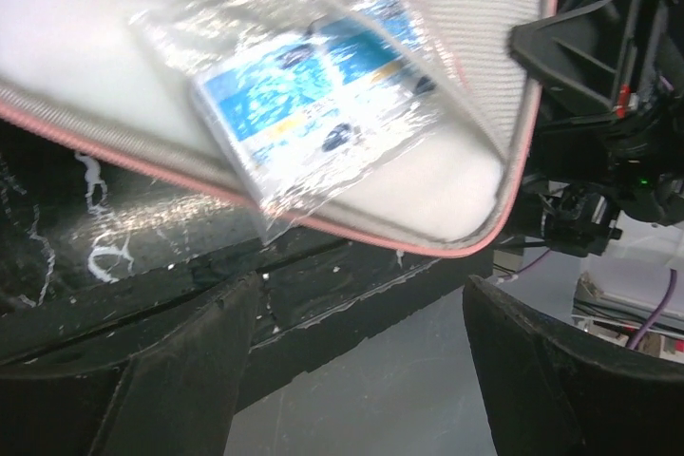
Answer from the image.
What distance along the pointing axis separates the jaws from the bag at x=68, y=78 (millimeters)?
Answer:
37 mm.
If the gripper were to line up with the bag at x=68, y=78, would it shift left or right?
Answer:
Left.
